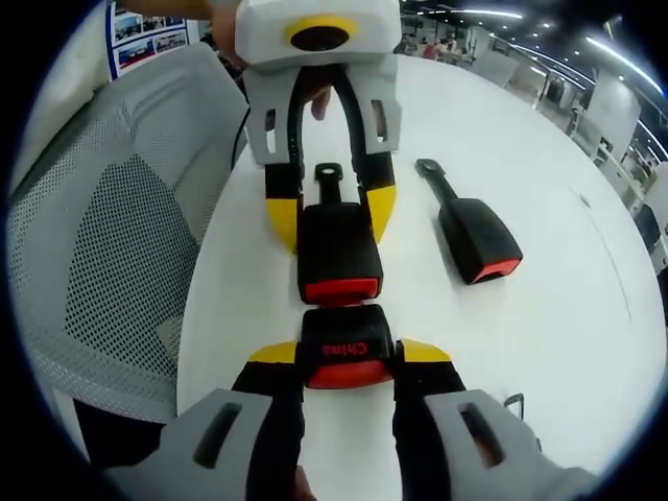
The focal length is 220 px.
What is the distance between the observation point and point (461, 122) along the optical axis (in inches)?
12.31

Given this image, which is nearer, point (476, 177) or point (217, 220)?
point (217, 220)

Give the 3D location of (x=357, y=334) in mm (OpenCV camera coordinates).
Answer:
(9, 45, 115)

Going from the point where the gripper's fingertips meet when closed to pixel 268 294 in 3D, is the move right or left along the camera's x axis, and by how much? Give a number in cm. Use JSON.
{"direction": "left", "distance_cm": 5.5}

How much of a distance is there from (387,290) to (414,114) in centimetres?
33.0

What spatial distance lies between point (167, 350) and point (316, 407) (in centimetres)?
12.5

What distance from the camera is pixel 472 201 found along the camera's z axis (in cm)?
16.5

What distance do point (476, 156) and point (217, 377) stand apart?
0.38 meters

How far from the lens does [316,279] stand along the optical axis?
0.12 meters

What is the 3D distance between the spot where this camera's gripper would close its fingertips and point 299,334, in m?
0.03

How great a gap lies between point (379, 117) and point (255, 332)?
0.524ft

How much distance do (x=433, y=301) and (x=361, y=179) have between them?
99 mm

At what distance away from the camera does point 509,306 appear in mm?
141

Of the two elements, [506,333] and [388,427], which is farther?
[506,333]

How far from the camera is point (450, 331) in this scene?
0.13 meters

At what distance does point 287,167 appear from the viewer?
12.4cm

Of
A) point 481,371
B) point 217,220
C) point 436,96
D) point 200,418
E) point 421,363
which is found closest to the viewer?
point 200,418

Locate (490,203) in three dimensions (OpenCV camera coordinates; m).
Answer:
(0.167, -0.055, 0.204)

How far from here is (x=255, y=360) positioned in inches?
3.32

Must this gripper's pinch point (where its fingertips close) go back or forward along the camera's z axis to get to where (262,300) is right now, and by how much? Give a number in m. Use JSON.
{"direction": "forward", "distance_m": 0.022}

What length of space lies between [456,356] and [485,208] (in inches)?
4.85

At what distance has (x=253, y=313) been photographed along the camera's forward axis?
0.14 m

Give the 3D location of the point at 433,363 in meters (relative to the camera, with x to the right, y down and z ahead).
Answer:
(0.040, 0.048, 0.081)

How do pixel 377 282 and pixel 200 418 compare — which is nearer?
pixel 200 418

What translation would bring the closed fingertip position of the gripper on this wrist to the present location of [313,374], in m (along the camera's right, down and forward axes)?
(-0.018, 0.002, -0.022)

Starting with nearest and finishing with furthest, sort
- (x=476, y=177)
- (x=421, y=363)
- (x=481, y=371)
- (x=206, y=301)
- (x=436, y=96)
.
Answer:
(x=421, y=363) → (x=481, y=371) → (x=206, y=301) → (x=476, y=177) → (x=436, y=96)

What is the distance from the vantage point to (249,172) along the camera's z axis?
0.756 feet
